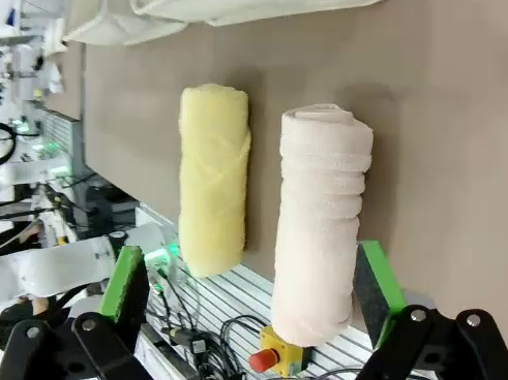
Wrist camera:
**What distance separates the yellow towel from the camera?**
Around 405 mm.

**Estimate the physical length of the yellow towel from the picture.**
I'd guess 220 mm.

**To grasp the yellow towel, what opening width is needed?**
Close to 76 mm.

